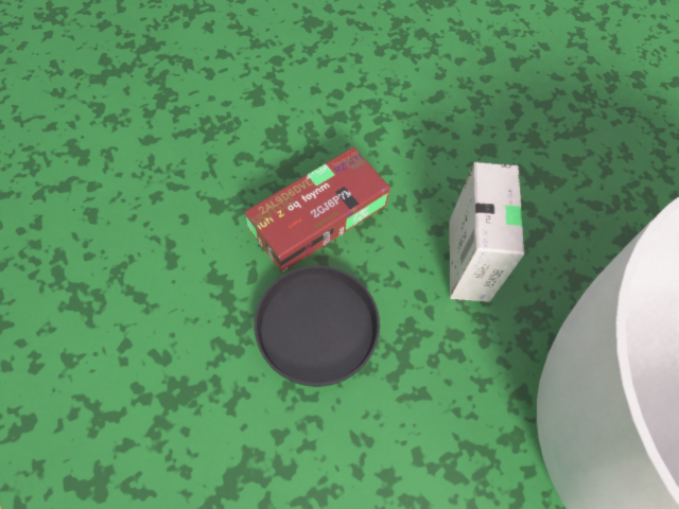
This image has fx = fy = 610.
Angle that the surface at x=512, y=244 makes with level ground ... 0°
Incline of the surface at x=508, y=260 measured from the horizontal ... 90°
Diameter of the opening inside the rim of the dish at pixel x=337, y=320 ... 0.051 meters
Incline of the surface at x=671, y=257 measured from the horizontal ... 84°
